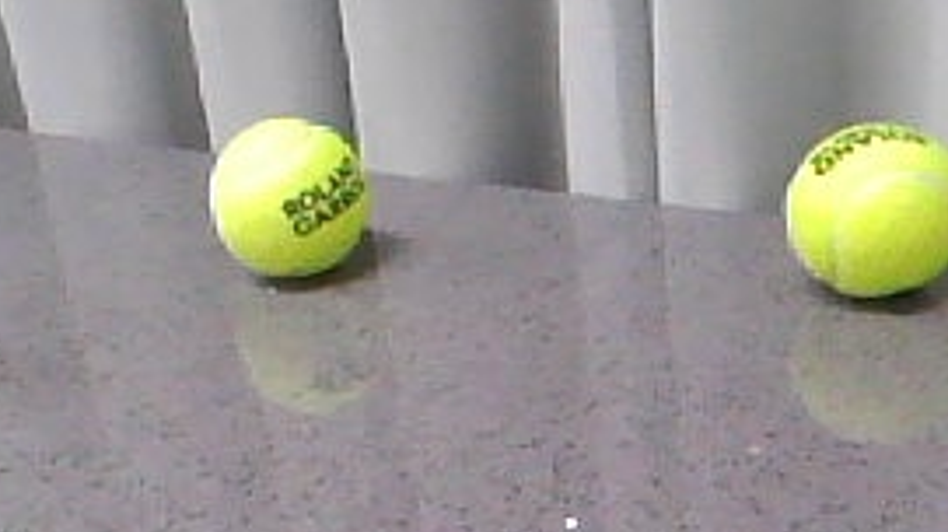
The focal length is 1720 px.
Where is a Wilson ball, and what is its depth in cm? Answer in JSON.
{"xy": [879, 190], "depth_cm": 64.4}
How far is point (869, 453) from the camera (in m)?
0.57
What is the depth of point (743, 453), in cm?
58.0
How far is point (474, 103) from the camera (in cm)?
83.4
